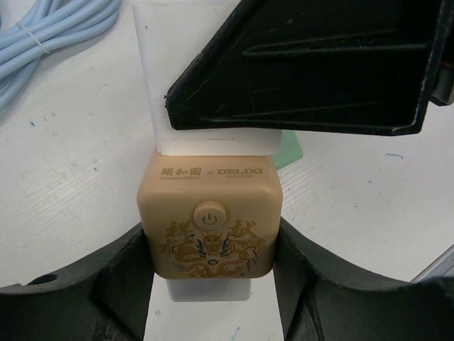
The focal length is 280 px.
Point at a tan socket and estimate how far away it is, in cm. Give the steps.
Position in the image: (210, 209)
Opposite edges: (140, 214), (279, 220)
Size in pixels = √((279 - 140)² + (220 - 214)²) = 139 px
Physical size ≈ 5.4 cm
Depth = focal length × physical size / size in pixels = 280 × 5.4 / 139 = 10.9 cm
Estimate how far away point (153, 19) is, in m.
0.09
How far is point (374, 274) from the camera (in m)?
0.07
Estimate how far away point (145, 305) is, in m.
0.12
